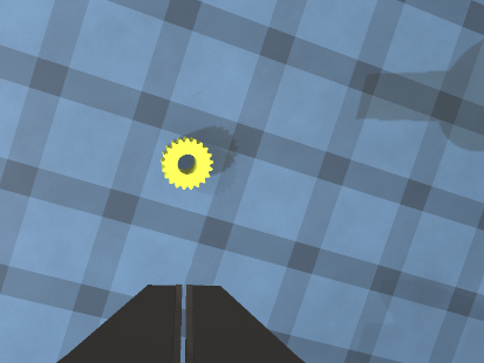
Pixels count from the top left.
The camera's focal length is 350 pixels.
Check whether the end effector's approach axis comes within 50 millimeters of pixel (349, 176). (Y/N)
N
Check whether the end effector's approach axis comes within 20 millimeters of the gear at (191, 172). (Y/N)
Y
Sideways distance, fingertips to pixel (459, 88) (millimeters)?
176 millimeters right, approximately.
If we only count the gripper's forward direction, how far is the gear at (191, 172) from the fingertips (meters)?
The gear at (191, 172): 0.11 meters.
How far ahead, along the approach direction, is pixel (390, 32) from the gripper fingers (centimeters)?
Roughly 15 centimeters ahead of the tips.
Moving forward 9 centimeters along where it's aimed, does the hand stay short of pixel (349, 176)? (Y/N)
Y
